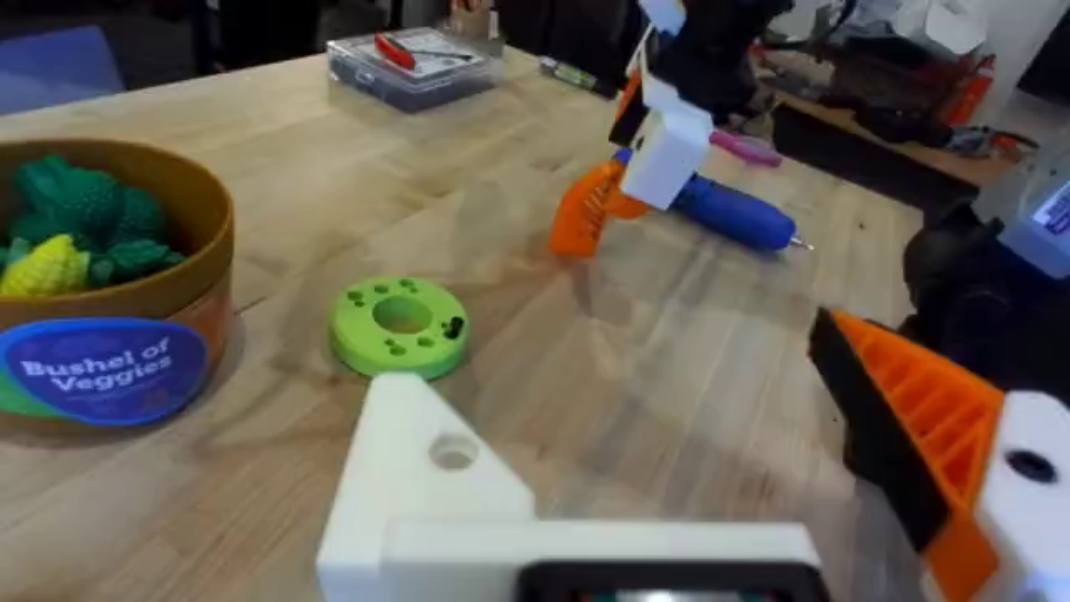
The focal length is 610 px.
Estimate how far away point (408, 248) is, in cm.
49.2
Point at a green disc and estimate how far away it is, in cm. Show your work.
Pixel: (398, 318)
Endpoints: (332, 323), (467, 331)
Size in pixels = √((467 - 332)² + (331 - 323)²) = 135 px
Physical size ≈ 8.4 cm
Distance = focal length × physical size / size in pixels = 610 × 8.4 / 135 = 38.0 cm
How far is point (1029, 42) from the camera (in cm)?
175.2
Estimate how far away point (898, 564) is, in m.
0.355
